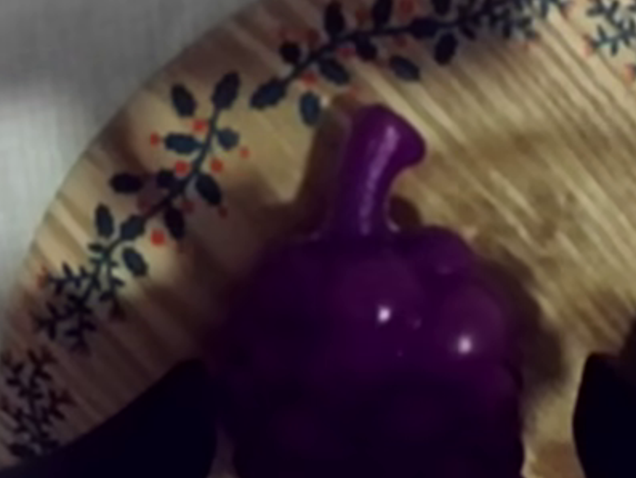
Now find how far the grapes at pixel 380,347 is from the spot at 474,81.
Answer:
about 3.0 inches
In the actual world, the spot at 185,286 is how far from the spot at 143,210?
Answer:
about 0.8 inches
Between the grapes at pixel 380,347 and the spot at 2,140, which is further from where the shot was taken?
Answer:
the spot at 2,140
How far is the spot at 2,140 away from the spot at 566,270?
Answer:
about 6.2 inches
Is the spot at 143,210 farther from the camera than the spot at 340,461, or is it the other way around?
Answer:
the spot at 143,210
